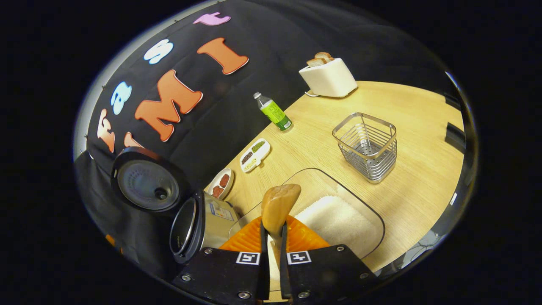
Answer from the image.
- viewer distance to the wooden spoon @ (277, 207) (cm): 10.2
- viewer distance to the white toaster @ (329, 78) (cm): 36.2
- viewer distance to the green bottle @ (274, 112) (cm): 48.0
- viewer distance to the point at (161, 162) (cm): 24.4
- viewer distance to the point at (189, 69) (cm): 46.2
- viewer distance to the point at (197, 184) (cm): 79.8
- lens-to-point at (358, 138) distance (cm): 27.2
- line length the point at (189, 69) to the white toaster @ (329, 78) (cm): 67.2
